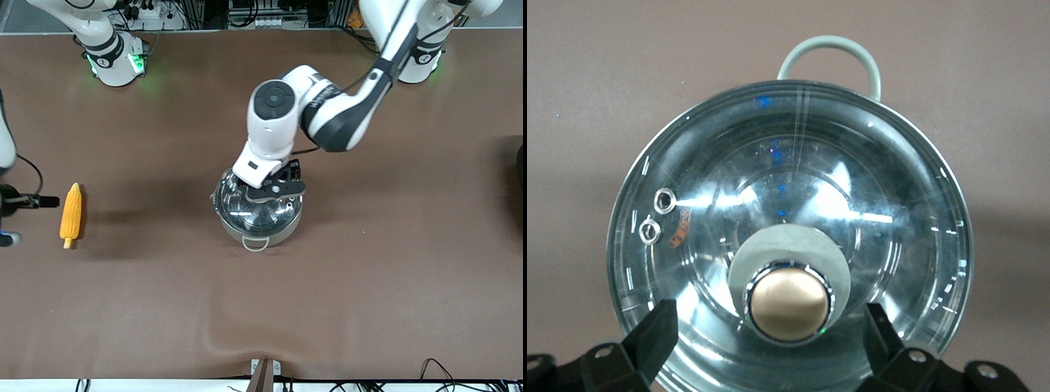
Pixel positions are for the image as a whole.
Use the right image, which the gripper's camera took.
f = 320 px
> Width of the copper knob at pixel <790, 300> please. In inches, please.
roughly 1.4 in
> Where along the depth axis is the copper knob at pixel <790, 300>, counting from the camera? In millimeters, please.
Estimated at 148 mm.
